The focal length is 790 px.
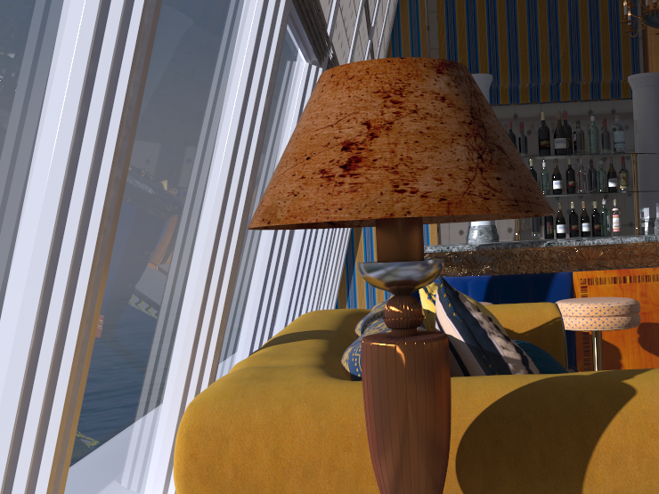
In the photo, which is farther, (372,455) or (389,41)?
(389,41)

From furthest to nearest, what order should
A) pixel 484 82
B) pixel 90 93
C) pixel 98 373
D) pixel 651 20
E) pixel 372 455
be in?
pixel 98 373, pixel 651 20, pixel 484 82, pixel 90 93, pixel 372 455

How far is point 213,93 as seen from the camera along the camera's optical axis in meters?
21.0

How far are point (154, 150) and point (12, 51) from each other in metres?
4.06

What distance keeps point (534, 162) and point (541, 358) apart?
11.6 feet

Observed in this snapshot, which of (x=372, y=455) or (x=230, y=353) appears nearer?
(x=372, y=455)

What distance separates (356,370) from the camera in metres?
1.62

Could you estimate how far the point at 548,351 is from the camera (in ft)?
9.00

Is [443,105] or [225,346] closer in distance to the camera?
[443,105]

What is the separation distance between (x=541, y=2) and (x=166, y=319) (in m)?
13.1

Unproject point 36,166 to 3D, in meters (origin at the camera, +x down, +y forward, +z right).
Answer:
(-0.25, 2.47, -0.89)

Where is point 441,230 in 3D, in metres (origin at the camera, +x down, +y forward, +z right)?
(-0.23, 10.66, 1.52)

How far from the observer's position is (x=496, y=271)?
403cm

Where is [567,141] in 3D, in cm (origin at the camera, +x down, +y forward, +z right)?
(-71, 522, 160)

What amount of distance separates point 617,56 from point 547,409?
10044 mm

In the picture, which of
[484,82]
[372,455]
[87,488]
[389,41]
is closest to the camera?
[372,455]

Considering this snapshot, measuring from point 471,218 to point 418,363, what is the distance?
34 centimetres

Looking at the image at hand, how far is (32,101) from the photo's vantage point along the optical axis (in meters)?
19.8

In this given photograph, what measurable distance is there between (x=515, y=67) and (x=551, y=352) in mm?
8332

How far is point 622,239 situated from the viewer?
12.9ft

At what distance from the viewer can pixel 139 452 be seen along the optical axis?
2.85m

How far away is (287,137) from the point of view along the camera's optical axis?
5.30 meters

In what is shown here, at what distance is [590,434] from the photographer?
1261mm
